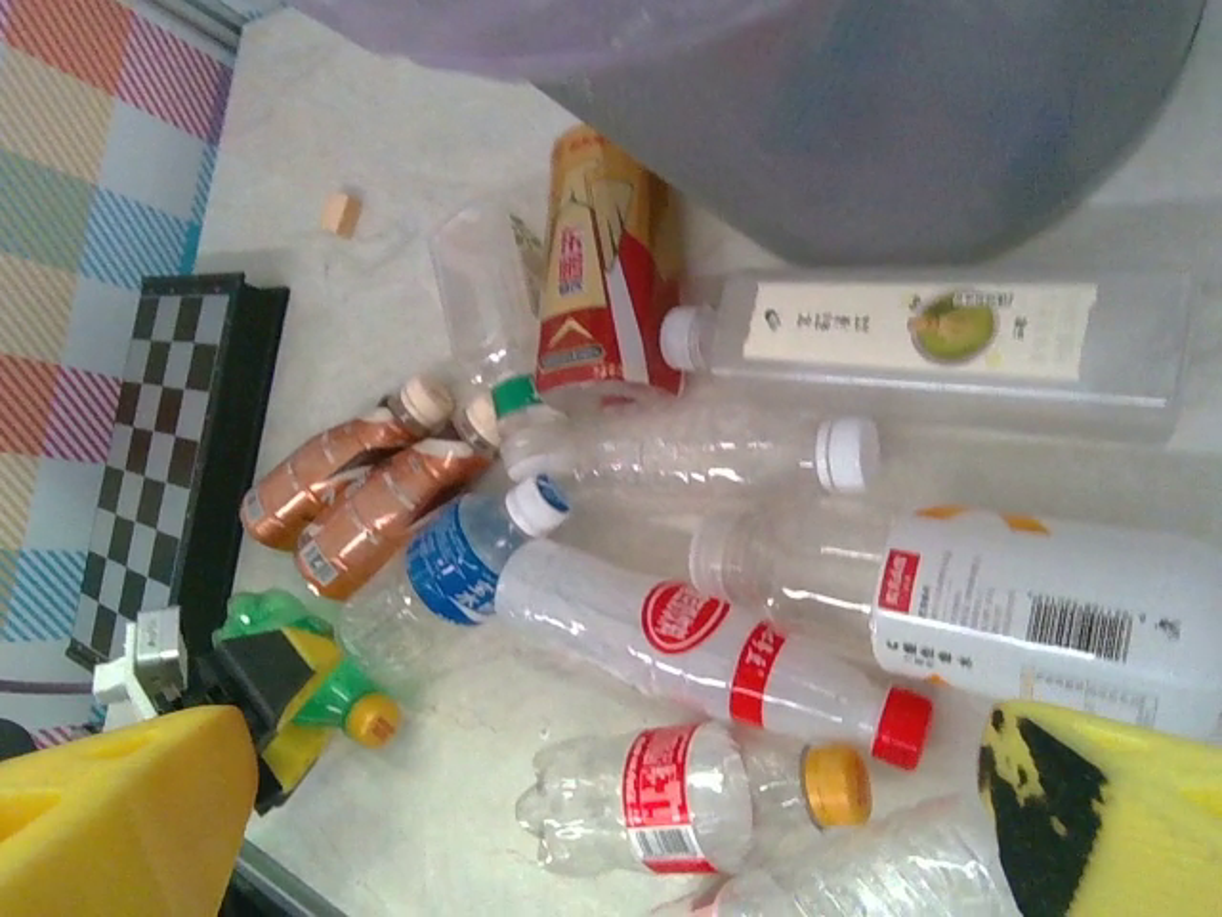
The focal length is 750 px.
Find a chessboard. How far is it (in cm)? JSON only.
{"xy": [205, 335], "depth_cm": 61.2}
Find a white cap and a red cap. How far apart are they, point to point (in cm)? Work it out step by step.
White cap: pixel (846, 440), depth ≈ 30.3 cm
Red cap: pixel (905, 721), depth ≈ 29.1 cm
Offset in the image plane ≈ 11.1 cm
Depth offset = 30.3 - 29.1 = 1.2 cm
Total distance = √(offset in the image plane² + depth offset²) = √(11.1² + 1.2²) = 11.2 cm
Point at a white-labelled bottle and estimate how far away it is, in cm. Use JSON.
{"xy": [694, 797], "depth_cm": 30.4}
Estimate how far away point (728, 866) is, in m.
0.307
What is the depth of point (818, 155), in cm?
23.1
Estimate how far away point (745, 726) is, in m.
0.324
